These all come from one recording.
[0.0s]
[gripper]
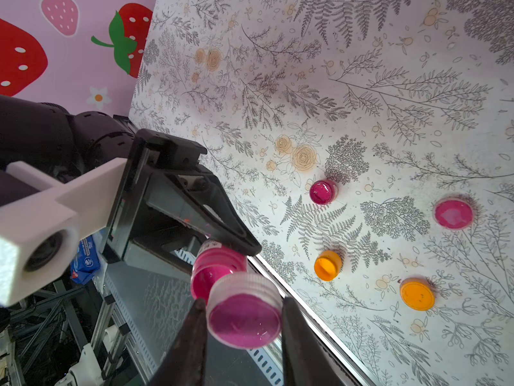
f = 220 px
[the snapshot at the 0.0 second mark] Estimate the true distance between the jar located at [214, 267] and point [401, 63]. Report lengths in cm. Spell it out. Thirty-one centimetres
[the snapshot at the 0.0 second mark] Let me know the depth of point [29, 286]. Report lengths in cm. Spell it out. Eight centimetres
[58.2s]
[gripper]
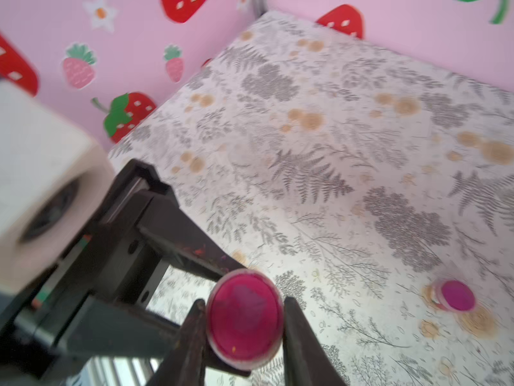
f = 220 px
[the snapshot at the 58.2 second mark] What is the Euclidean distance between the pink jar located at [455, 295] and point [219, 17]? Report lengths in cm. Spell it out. Seventy-eight centimetres
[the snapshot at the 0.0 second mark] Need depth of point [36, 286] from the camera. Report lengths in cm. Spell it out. Nine centimetres
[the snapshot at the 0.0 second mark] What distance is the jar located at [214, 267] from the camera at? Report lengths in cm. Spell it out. Twelve centimetres
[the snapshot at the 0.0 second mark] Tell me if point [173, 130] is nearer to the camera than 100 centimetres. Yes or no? Yes
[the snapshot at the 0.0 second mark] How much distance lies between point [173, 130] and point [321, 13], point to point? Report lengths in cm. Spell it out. Thirty-six centimetres
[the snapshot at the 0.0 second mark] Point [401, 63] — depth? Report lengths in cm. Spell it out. Twenty-seven centimetres
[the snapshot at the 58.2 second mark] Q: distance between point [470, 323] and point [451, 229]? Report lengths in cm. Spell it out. Eleven centimetres
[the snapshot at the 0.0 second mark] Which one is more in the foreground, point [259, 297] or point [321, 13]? Point [259, 297]
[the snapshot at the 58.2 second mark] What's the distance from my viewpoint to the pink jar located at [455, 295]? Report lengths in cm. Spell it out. Twenty-eight centimetres
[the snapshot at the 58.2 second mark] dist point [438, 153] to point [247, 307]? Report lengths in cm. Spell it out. Forty-four centimetres
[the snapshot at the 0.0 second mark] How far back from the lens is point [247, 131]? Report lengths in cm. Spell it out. Forty centimetres
